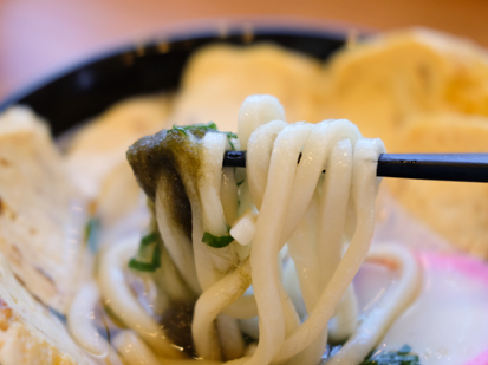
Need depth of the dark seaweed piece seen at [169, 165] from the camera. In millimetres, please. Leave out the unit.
189
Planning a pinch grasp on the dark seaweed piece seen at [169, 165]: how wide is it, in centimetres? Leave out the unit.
2.2
